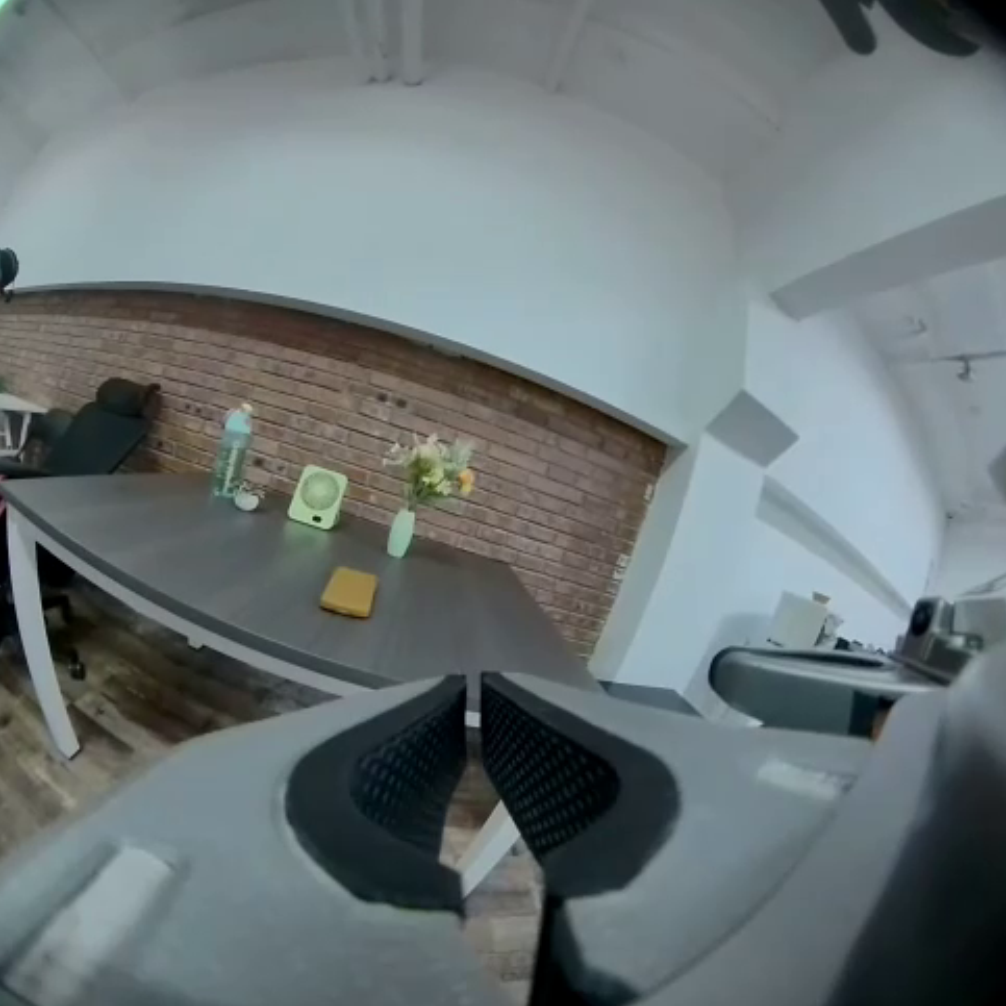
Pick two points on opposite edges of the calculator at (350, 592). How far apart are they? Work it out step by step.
Actual size: about 8.3 cm
Edge pixels: (325, 587), (374, 598)
Apparent size = sqrt((374 - 325)^2 + (598 - 587)^2) = 50 px
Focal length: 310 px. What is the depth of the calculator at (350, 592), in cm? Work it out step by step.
Depth = focal length * actual size / apparent size = 310 * 8.3 / 50 = 51.5 cm
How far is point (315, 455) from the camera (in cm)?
105.7
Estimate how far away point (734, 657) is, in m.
0.119
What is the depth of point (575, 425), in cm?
116.0
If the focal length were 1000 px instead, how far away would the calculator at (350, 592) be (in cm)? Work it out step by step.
Depth = focal length * actual size / apparent size = 1000 * 8.3 / 50 = 166.0 cm
